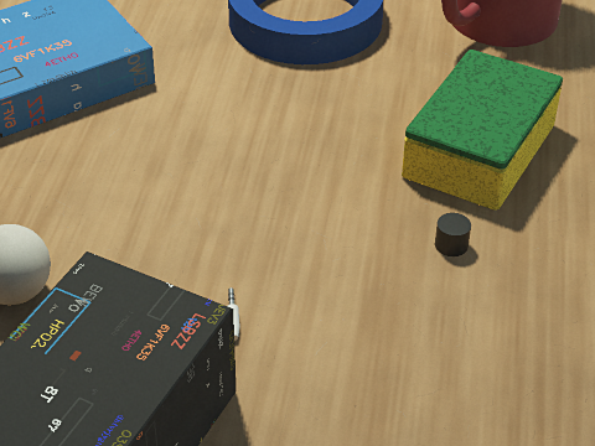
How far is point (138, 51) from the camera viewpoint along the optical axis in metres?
0.761

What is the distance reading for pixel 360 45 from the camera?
80.8cm

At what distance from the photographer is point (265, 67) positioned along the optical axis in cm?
79.8

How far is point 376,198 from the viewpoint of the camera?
703mm

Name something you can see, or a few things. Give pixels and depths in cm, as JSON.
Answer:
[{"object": "ball", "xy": [9, 264], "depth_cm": 60.8}]

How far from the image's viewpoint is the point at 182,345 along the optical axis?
0.537m

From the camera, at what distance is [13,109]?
0.732 metres

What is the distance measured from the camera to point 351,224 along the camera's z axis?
0.687 metres

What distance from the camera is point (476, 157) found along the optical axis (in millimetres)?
677

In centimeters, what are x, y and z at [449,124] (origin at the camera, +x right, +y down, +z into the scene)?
(8.7, -5.7, 69.5)
